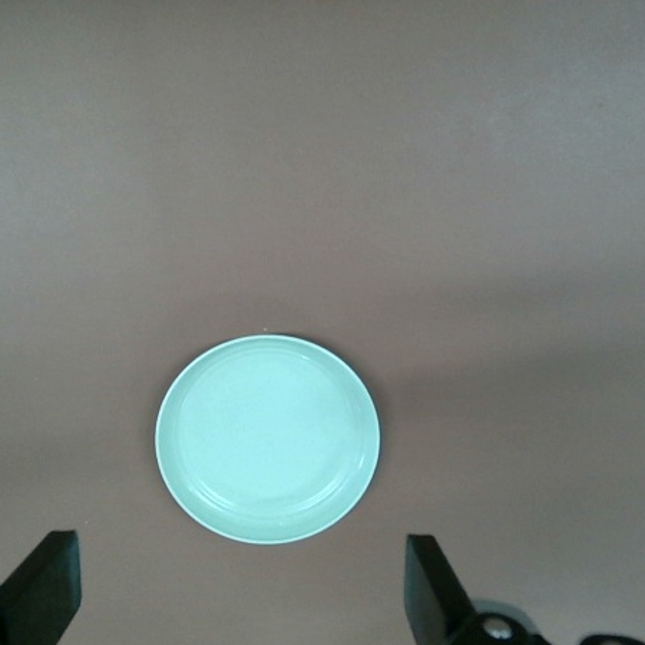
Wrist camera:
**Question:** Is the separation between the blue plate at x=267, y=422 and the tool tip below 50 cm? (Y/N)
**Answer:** Y

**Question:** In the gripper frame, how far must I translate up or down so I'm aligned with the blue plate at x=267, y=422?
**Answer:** 5.1 cm down

